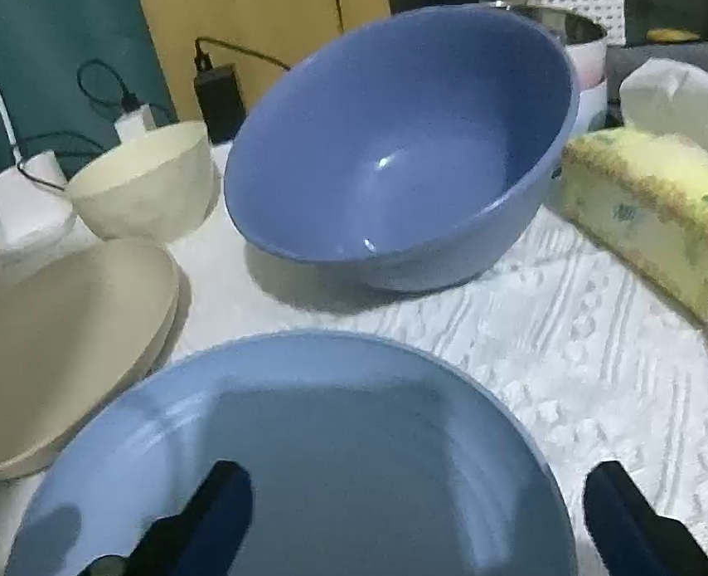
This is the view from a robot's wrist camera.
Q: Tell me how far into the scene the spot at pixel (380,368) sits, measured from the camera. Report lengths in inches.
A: About 7 in
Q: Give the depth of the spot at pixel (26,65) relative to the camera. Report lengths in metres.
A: About 0.41 m
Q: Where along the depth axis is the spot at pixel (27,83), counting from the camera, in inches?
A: About 17 in
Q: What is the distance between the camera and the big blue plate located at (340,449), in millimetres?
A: About 174 mm
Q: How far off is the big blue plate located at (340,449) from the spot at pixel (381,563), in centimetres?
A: About 5 cm
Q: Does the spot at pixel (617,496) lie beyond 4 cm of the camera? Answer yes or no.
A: Yes
